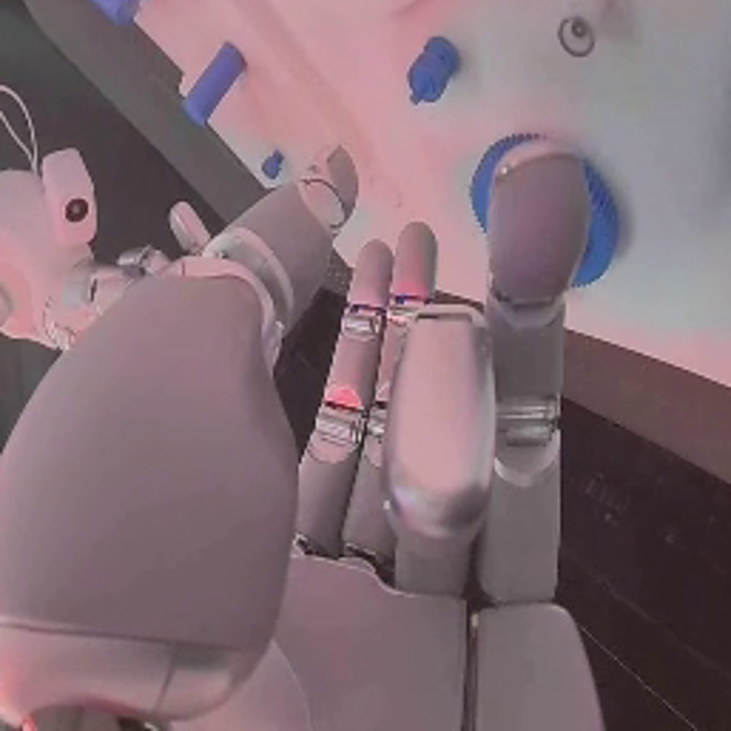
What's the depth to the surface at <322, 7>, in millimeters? 128 mm
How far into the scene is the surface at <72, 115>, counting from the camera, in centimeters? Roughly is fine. 74 cm
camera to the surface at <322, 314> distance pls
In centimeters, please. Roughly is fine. 119 cm
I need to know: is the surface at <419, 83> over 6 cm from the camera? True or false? true
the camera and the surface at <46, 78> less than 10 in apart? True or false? false
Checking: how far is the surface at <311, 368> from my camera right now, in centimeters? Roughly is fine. 113 cm
